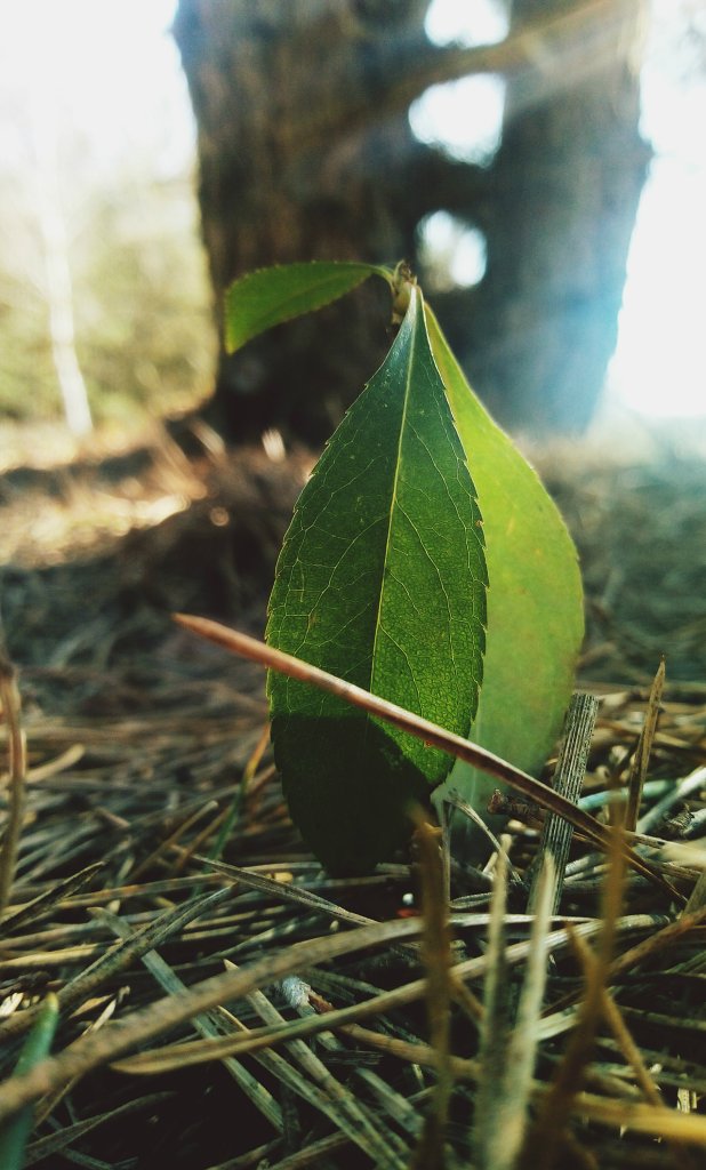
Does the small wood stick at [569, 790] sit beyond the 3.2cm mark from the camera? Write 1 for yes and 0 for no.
1
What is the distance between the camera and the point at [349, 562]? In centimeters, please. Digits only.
7.3
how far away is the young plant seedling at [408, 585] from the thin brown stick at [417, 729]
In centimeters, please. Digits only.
1.4
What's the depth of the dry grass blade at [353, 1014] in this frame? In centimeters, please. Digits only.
6.3
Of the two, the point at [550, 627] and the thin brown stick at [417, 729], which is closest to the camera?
thin brown stick at [417, 729]
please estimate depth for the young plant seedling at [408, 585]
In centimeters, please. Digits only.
7.3
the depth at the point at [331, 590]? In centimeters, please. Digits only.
7.3
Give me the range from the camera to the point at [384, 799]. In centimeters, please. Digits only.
7.3
